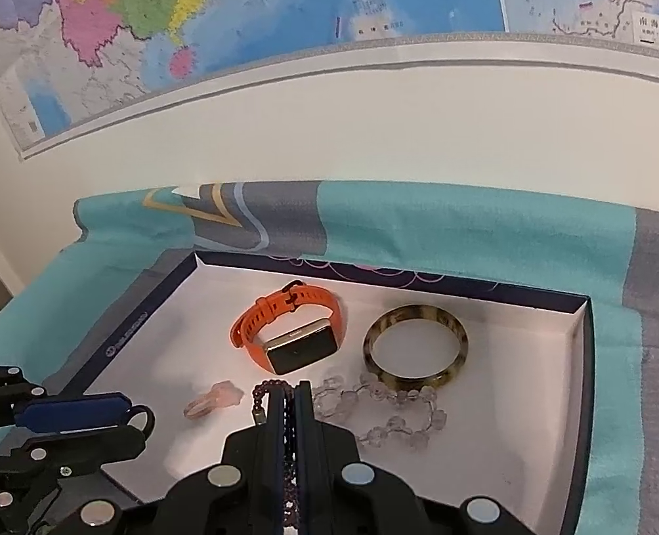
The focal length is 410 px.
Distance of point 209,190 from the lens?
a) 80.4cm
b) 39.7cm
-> b
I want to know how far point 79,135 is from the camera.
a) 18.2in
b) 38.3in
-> a
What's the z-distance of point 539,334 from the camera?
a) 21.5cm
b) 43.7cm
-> a
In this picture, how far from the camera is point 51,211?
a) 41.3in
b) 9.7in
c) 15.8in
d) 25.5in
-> d
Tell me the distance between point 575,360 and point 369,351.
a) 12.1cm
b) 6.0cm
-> a
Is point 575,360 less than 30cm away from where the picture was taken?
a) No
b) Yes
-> b
